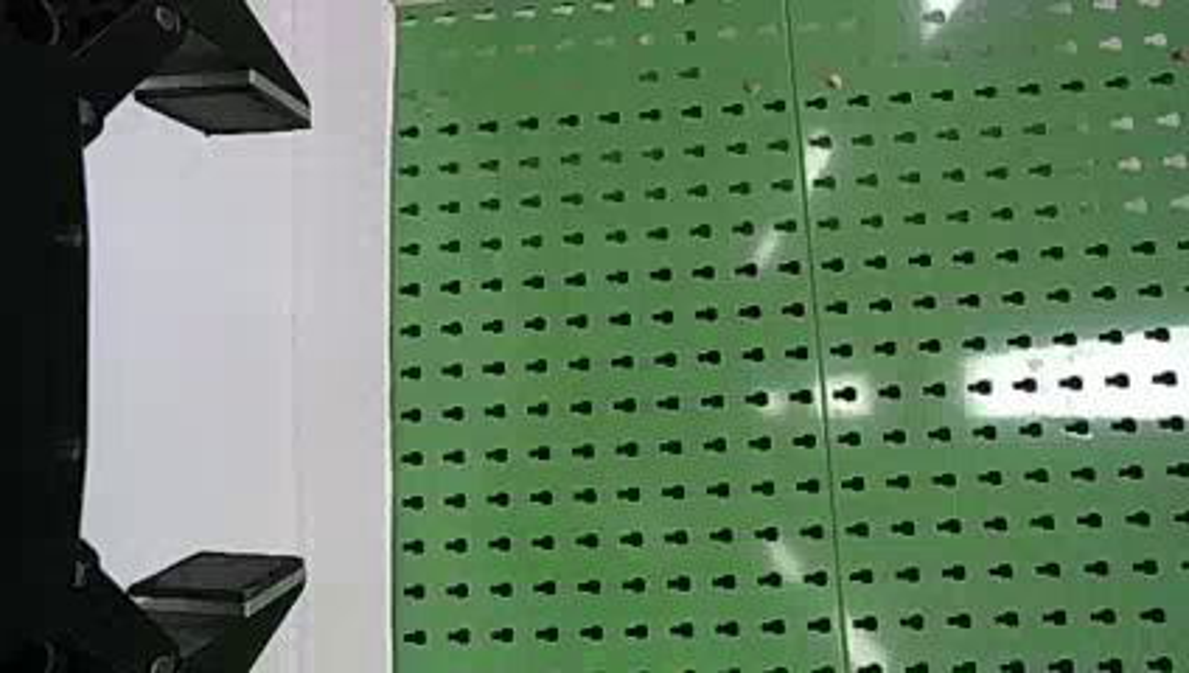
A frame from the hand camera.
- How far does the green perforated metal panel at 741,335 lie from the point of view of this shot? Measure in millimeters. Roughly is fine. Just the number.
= 700
